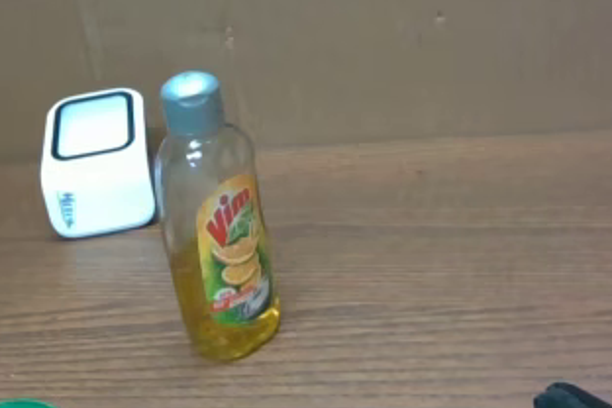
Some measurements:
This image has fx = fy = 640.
Input: What's the camera depth reading for the yellow bottle near column 204, row 161 (centimeters)? No need to be exact. Just the number.
Output: 33
Input: Grasp planning: width of the yellow bottle near column 204, row 161 (centimeters)? No need to be exact. Just the number.
Output: 6
Input: how long is the yellow bottle near column 204, row 161
Answer in centimeters. No need to be exact. Just the number.
Output: 17
